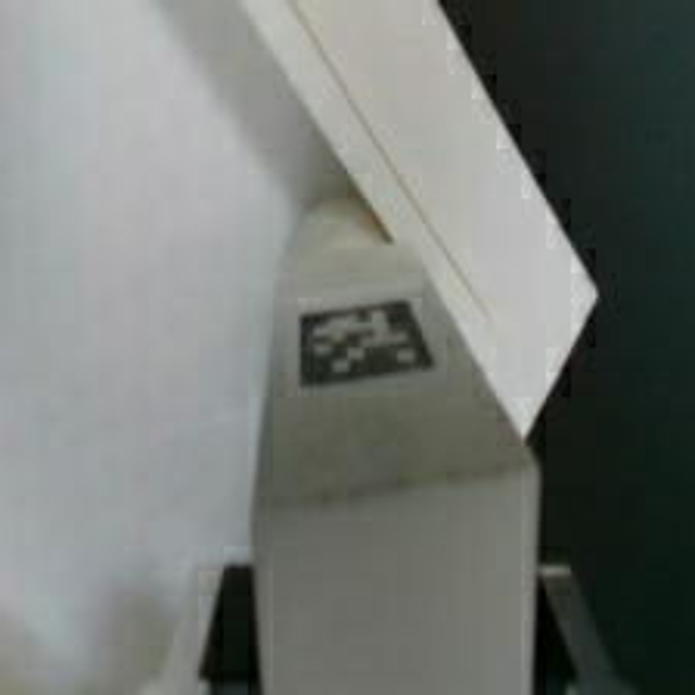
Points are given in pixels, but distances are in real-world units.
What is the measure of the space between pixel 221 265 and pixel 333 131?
0.153 feet

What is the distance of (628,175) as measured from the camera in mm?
151

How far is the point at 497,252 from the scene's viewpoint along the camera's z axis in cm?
12.1

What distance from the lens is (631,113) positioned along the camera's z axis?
14.7cm

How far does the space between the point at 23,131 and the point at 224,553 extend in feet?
0.288

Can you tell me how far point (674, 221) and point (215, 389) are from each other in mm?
147

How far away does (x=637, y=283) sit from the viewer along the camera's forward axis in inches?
6.27

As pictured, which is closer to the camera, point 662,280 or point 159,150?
point 159,150

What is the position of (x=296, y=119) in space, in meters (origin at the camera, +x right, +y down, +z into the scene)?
(-0.015, -0.034, 0.133)

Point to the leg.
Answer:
(389, 466)

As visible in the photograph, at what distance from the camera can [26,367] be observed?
13.8 centimetres

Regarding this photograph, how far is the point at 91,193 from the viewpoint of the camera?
13.1cm

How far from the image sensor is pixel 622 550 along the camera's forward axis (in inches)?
7.14

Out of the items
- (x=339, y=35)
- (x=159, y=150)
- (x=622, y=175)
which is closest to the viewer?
(x=339, y=35)

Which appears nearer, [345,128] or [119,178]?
[345,128]

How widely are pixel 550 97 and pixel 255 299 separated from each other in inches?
3.61

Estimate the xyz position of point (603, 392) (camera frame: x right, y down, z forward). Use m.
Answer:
(0.085, 0.010, 0.166)

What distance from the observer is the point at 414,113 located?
0.111m
